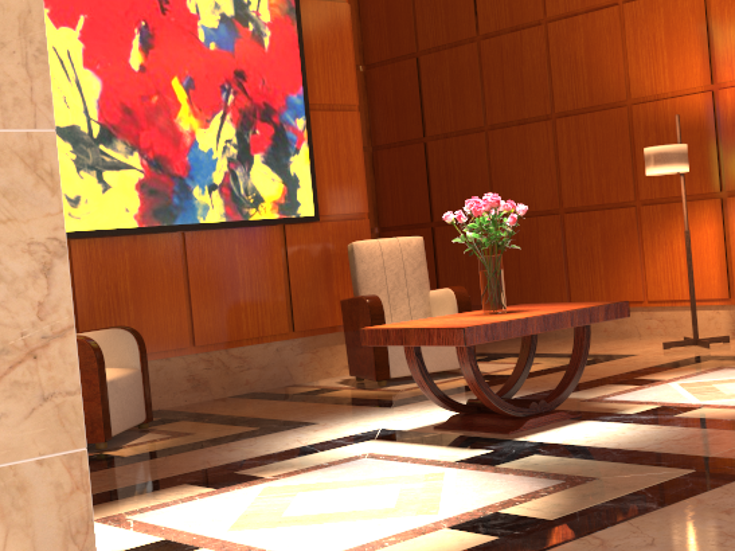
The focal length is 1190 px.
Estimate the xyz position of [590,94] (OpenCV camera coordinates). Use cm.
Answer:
(181, -147, 959)

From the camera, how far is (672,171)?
26.5ft

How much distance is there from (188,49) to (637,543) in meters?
5.36

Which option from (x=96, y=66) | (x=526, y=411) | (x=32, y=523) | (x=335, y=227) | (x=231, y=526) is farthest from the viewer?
(x=335, y=227)

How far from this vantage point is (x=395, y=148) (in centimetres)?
1149

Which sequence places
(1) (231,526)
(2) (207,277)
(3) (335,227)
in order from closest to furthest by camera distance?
(1) (231,526) < (2) (207,277) < (3) (335,227)

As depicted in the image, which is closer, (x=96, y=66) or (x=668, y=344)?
(x=96, y=66)

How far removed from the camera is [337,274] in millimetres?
8645

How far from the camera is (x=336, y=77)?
8.71 metres

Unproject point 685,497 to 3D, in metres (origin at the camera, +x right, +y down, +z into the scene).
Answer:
(1.06, 0.74, 3.89)

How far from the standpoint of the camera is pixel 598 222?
379 inches

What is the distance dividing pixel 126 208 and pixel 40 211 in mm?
5380

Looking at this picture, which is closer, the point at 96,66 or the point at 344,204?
the point at 96,66

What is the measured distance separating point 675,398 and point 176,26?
158 inches

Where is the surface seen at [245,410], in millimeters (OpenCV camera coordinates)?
(-735, 816, 7266)

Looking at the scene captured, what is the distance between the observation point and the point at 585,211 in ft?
32.0

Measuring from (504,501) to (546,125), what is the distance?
6311mm

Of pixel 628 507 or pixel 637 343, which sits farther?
pixel 637 343

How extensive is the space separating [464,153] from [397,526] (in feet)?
23.5

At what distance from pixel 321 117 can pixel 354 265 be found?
1.16m

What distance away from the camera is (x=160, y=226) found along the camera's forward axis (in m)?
7.67

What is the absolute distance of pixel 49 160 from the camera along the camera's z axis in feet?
7.38

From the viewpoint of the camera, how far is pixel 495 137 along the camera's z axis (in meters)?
10.5
